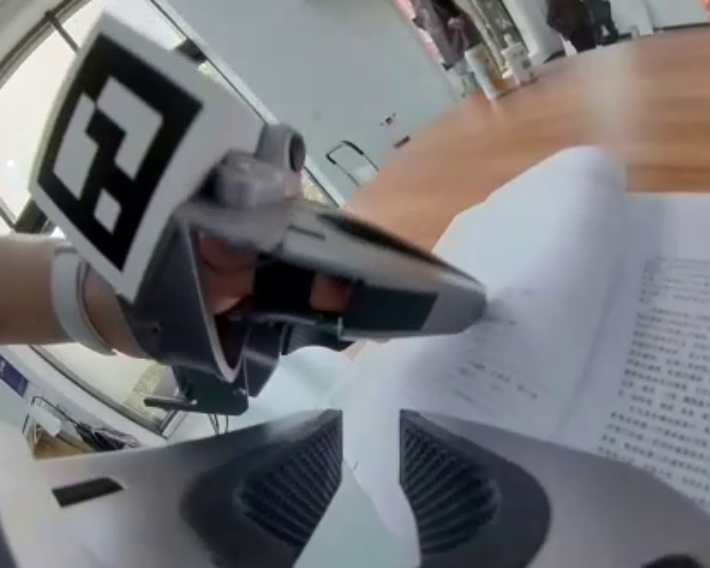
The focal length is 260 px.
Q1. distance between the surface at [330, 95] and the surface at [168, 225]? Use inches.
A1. 118.2 inches

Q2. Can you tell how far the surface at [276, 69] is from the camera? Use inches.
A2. 83.1 inches

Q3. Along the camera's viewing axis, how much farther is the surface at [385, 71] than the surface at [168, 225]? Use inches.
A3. 93.7 inches

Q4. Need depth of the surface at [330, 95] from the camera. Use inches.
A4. 92.8 inches

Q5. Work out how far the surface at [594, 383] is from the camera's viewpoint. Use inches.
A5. 3.6 inches

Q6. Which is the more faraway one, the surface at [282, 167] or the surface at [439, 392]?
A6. the surface at [439, 392]

